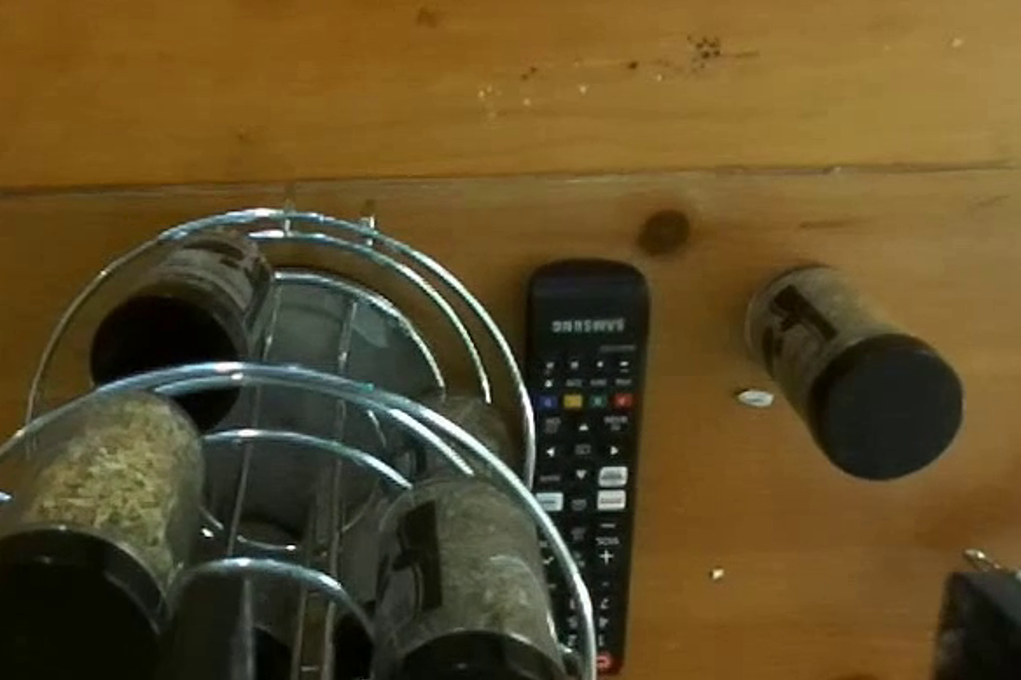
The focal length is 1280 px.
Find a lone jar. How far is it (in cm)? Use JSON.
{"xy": [852, 373], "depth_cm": 38.3}
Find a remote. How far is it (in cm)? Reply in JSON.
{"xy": [590, 436], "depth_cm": 46.4}
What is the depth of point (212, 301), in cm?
37.5
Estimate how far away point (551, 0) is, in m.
0.420
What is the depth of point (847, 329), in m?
0.397
